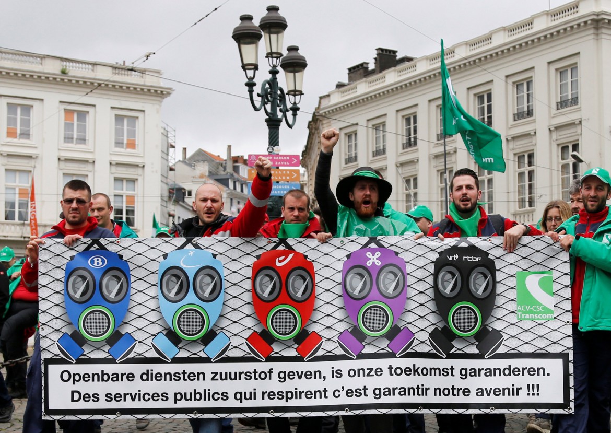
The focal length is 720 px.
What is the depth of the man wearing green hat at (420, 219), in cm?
807.0
